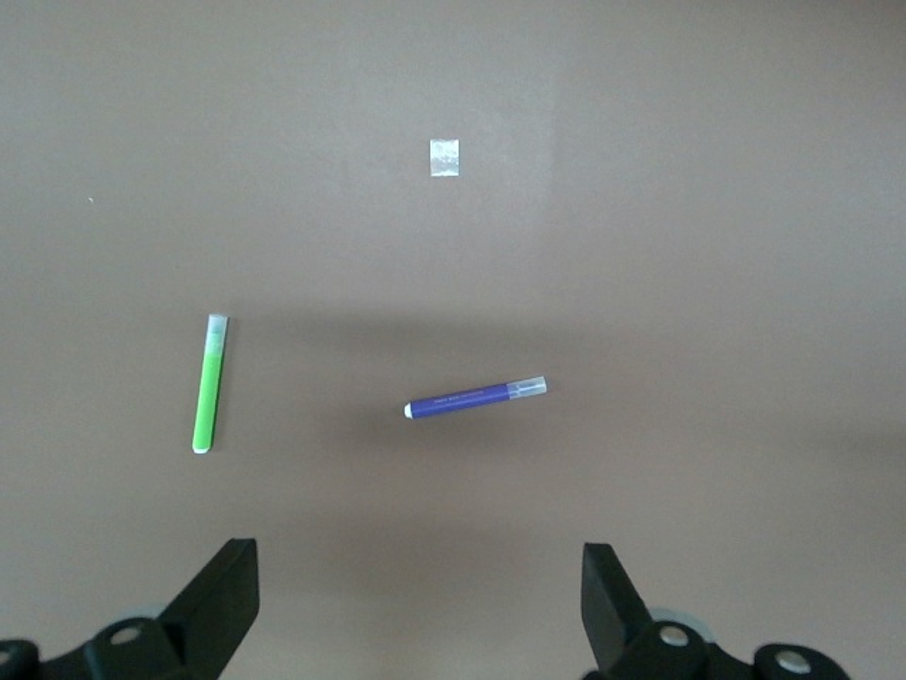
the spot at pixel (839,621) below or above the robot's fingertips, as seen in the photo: below
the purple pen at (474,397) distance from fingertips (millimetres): 349
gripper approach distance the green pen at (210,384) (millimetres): 343
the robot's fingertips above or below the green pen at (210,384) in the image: below
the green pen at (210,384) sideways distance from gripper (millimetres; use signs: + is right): -220
